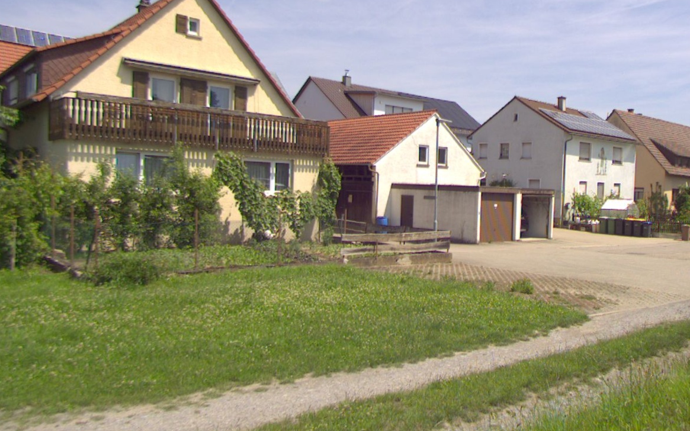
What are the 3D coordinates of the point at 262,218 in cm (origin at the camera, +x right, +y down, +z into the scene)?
(-275, 8, 2062)

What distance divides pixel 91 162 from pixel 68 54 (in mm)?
5161

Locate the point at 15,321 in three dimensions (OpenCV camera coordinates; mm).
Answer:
(-4288, 1329, 8371)

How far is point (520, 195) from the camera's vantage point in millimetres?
27339

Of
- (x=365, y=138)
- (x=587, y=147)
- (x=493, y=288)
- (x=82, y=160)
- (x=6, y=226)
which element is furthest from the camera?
(x=587, y=147)

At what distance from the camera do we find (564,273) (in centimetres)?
1503

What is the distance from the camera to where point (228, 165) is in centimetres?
2009

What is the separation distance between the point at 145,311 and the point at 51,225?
344 inches

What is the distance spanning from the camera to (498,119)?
4429 centimetres

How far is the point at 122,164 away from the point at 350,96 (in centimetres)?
2888

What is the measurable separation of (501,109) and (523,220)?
56.1 feet

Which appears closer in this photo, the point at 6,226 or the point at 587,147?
the point at 6,226

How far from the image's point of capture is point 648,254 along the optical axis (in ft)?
72.8

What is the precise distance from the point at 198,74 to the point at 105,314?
14932 millimetres

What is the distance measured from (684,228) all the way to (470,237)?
1713 centimetres

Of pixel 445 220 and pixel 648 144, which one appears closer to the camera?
pixel 445 220

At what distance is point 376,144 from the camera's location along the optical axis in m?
31.4

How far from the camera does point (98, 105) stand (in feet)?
60.4

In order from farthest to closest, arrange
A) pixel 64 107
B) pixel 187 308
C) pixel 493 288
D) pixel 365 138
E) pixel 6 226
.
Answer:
pixel 365 138 → pixel 64 107 → pixel 6 226 → pixel 493 288 → pixel 187 308

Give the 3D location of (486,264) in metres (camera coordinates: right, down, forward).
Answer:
(4.18, 1.39, 16.96)

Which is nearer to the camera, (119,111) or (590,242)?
(119,111)

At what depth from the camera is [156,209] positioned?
1821 centimetres

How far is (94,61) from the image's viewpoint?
67.1 feet
